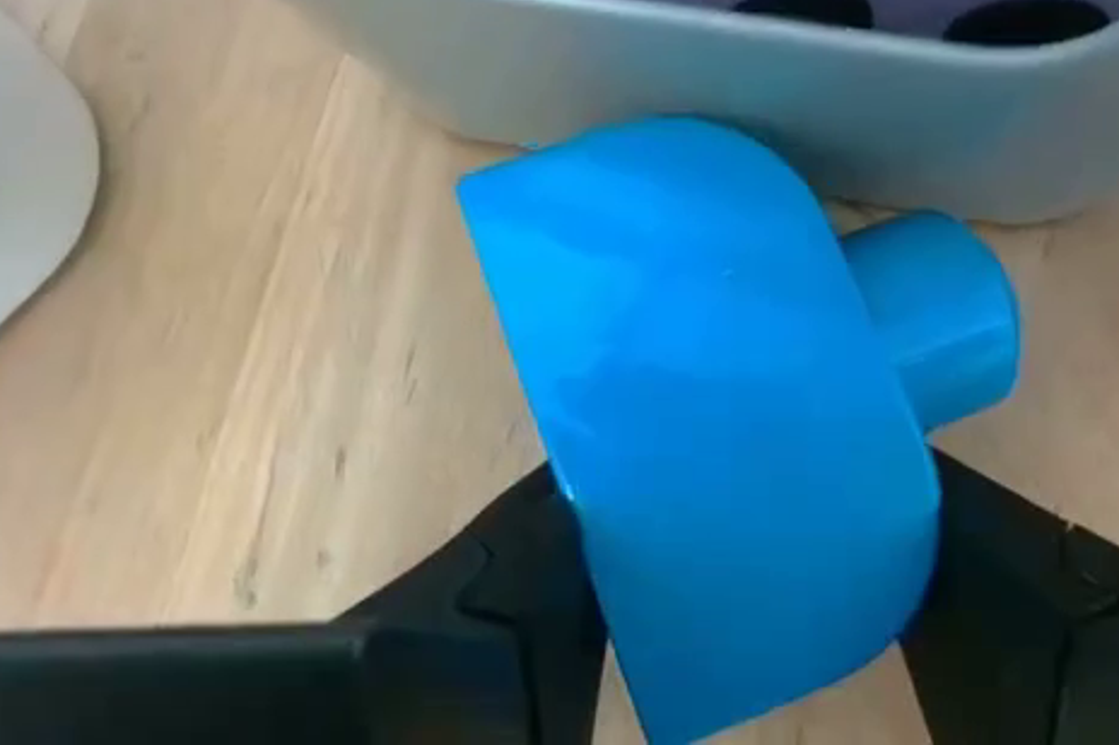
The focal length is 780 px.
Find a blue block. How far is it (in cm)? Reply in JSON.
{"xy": [715, 480], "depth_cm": 7.9}
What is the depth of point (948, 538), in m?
0.078
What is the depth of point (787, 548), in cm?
7.8
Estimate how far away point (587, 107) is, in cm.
10.0
